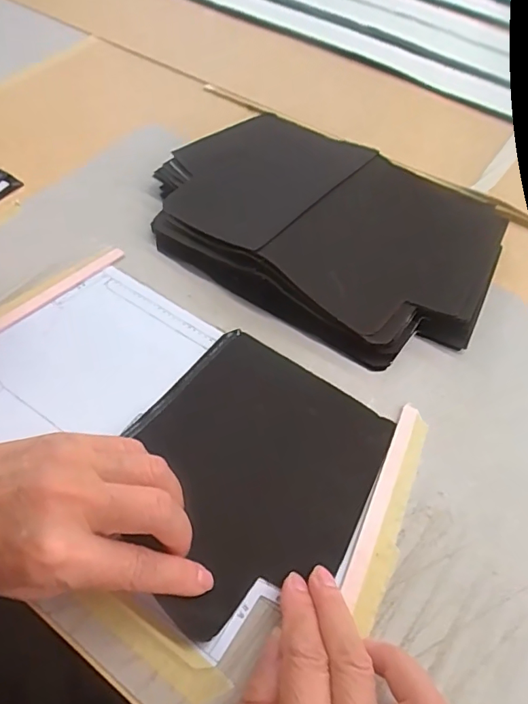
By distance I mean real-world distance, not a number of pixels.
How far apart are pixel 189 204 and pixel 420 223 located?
0.193 m

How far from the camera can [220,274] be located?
1.252ft

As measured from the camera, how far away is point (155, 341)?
1.149 feet

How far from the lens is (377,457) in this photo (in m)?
0.308

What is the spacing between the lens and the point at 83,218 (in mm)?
425

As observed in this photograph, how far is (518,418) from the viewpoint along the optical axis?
1.089ft

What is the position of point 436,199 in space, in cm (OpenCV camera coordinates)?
(14.8, -13.0, 41.6)

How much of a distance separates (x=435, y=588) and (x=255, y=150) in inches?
14.50

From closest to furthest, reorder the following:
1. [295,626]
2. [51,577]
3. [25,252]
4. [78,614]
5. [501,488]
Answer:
[51,577], [295,626], [78,614], [501,488], [25,252]

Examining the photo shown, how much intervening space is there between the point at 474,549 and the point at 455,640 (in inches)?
1.99

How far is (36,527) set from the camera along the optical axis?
8.17 inches

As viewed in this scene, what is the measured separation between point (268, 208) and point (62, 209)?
188 millimetres

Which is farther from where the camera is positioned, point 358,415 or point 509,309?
point 509,309

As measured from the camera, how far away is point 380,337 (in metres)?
0.343

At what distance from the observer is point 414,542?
28.2 cm

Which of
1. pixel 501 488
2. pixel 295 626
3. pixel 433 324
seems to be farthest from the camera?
pixel 433 324

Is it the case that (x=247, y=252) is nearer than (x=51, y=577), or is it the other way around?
(x=51, y=577)

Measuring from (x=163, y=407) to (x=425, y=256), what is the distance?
0.770 feet

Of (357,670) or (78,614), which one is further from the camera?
(78,614)

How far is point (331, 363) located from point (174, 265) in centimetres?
15.2

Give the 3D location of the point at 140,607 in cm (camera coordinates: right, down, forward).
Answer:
(-6.5, 13.4, 25.6)

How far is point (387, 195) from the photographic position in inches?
16.13

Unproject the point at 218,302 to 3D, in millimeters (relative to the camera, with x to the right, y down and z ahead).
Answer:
(-35, -38, 374)
